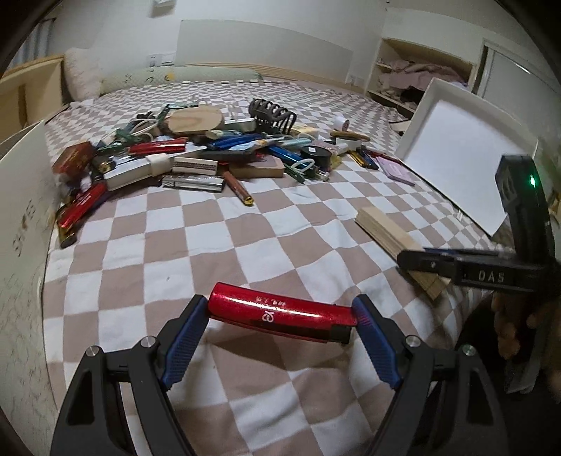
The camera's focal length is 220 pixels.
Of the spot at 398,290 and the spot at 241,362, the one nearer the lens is the spot at 241,362.
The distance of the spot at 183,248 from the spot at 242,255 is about 5.1 centimeters.
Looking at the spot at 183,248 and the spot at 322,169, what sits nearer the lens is the spot at 183,248.
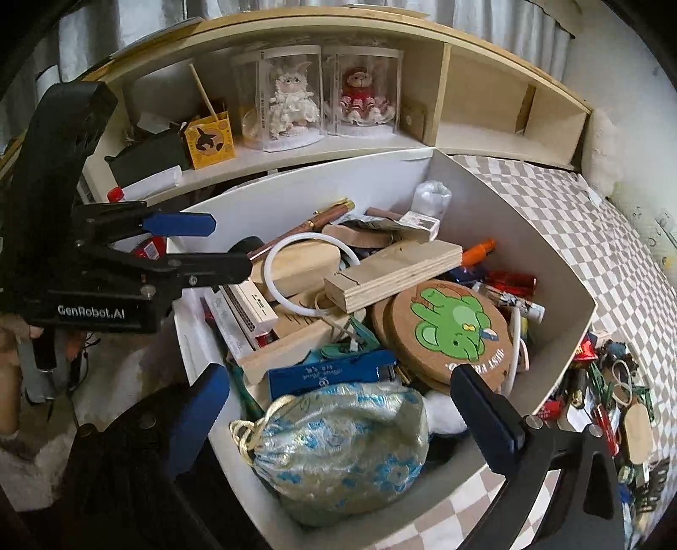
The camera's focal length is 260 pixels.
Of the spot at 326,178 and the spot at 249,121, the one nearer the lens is the spot at 326,178.
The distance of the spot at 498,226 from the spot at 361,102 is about 42.4 centimeters.
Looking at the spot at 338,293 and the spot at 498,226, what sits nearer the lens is the spot at 338,293.
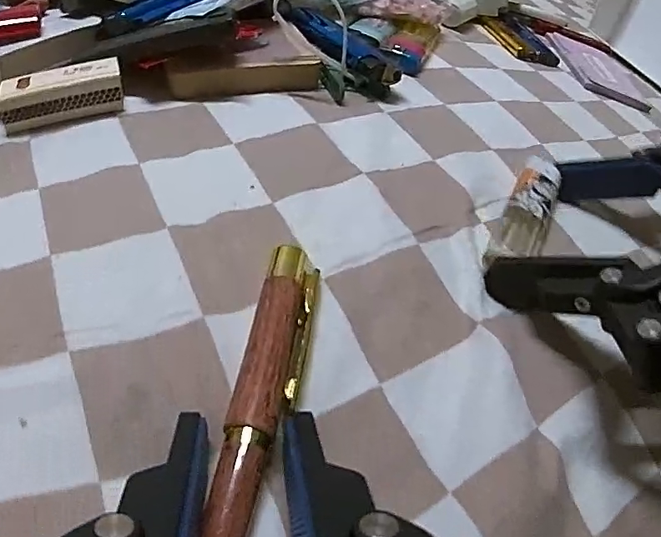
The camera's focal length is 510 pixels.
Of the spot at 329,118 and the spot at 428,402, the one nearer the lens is the spot at 428,402.
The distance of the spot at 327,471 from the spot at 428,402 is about 4.7 centimeters.
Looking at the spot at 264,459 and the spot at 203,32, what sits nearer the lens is the spot at 264,459.
